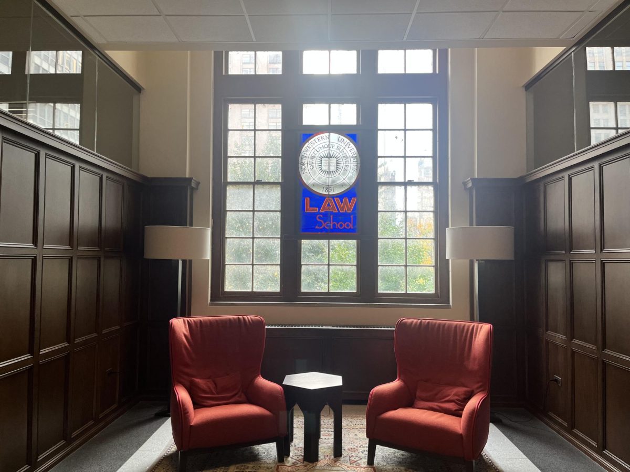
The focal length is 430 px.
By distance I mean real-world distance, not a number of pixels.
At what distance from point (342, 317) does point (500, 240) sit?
173cm

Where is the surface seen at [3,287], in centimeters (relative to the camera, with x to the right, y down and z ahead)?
(-180, 30, 246)

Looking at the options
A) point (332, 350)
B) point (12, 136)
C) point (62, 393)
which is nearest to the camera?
point (12, 136)

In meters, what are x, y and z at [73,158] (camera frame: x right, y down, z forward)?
(-1.78, -0.57, 3.14)

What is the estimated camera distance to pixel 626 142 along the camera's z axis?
2695mm

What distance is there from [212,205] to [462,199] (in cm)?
266

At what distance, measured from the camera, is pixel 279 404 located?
3006 millimetres

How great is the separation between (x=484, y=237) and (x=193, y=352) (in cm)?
256

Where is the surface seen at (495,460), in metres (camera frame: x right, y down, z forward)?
(1.28, 1.60, 3.02)

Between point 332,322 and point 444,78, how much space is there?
9.44ft

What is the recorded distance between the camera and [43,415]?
9.21ft

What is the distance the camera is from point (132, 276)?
4.15 m

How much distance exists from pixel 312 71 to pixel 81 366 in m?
3.62

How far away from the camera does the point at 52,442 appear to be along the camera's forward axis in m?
2.91

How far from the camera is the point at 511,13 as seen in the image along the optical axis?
3.00 metres

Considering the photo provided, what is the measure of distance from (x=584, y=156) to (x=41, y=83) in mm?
3869

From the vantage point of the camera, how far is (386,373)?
4184 millimetres

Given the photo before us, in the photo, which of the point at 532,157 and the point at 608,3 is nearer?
the point at 608,3

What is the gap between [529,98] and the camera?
14.4 ft

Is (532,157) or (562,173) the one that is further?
(532,157)

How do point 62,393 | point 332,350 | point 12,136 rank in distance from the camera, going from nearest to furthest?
point 12,136 < point 62,393 < point 332,350

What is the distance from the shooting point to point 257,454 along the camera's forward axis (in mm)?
3100

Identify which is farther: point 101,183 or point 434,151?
point 434,151
